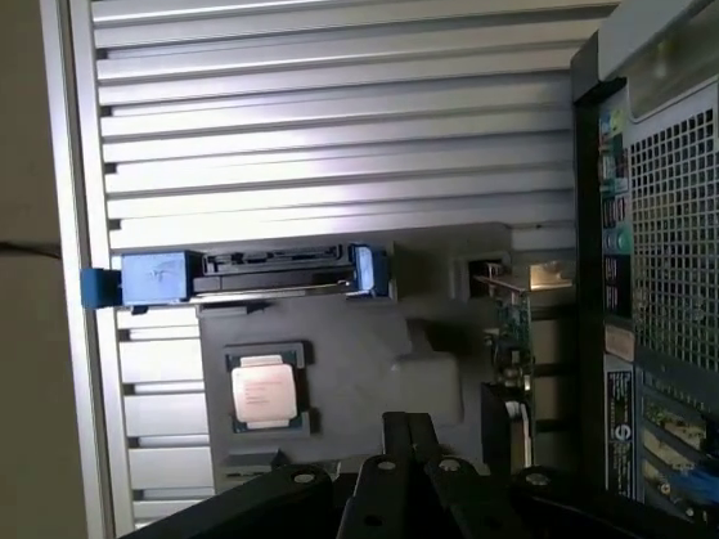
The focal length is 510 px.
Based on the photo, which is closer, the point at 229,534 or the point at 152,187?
the point at 229,534

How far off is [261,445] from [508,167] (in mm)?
254

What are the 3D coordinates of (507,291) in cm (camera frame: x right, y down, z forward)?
(7.9, 1.2, 26.8)

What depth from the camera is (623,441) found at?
0.320 meters

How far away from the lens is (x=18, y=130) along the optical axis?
1227mm

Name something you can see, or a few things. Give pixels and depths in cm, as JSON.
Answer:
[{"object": "cpu", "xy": [265, 390], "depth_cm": 33.3}, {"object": "hard drive", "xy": [278, 274], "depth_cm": 19.7}]

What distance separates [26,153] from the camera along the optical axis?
122.6 centimetres

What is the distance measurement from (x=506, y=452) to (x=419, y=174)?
0.185 metres

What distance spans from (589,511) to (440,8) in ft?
1.094

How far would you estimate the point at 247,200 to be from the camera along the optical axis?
0.355 metres

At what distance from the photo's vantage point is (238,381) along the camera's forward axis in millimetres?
334

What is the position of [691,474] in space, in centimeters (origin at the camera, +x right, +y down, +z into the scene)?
(15.3, 9.4, 22.6)

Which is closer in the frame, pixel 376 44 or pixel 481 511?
pixel 481 511

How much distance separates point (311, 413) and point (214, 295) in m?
0.173

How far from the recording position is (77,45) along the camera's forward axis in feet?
1.177

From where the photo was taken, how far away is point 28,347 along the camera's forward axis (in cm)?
124.1

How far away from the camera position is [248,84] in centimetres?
35.2
